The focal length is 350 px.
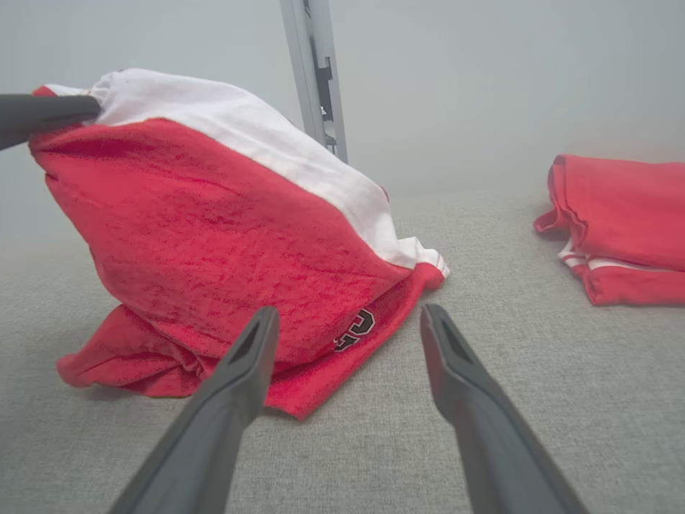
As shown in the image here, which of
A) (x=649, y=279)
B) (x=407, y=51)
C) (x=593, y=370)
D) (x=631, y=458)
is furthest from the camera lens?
(x=407, y=51)

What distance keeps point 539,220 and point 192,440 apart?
310 millimetres

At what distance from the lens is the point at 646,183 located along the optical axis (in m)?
0.268

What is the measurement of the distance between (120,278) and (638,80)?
2.624ft

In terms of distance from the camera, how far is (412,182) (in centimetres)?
72.4

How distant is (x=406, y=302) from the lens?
0.212 meters

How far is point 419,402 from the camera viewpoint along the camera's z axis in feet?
0.585

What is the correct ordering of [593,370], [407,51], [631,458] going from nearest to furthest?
[631,458]
[593,370]
[407,51]

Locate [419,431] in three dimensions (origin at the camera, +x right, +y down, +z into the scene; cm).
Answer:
(3.6, 8.2, 16.7)

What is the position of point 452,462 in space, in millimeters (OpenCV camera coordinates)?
(48, 90, 155)

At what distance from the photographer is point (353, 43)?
602mm

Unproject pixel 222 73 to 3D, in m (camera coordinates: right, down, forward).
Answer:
(-0.213, -0.328, 0.636)

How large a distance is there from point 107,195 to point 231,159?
5.8 cm

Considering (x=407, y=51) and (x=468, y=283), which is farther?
(x=407, y=51)

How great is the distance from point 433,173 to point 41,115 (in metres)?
0.646

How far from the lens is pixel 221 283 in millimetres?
167

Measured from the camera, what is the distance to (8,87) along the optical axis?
670 mm

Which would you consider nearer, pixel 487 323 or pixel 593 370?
pixel 593 370

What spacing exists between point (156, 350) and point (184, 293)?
51 mm

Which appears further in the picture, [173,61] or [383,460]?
[173,61]

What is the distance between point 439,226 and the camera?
0.337 metres

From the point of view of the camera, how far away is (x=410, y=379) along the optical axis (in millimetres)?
190

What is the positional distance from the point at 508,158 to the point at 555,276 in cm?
50.6
